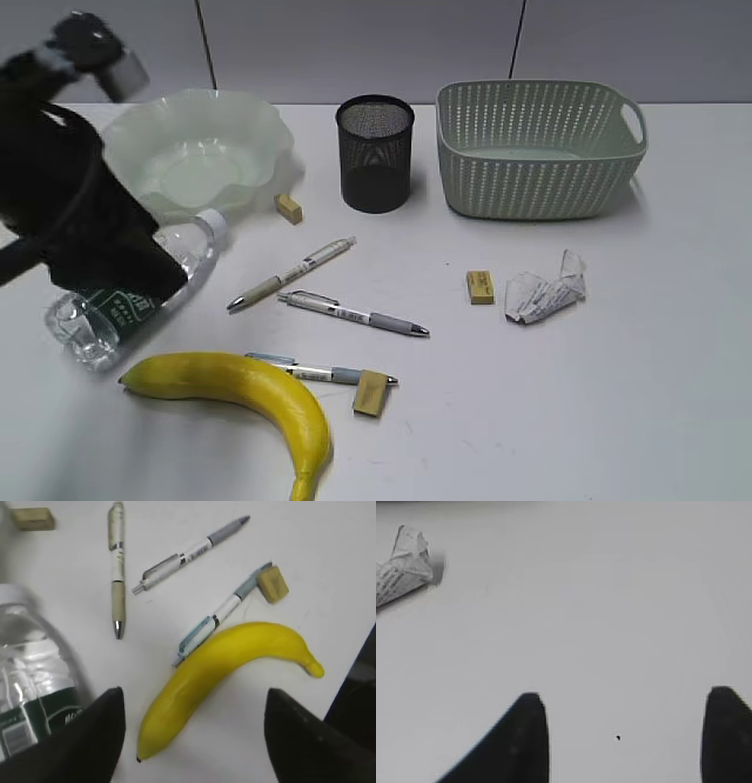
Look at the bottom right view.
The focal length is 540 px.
Project the fingertip-to-waste paper near (381,578) vector onto the approach axis: how long is it? Give it in inches. Round it.
12 inches or so.
The waste paper near (381,578), relative to the gripper: left side or right side?
Left.
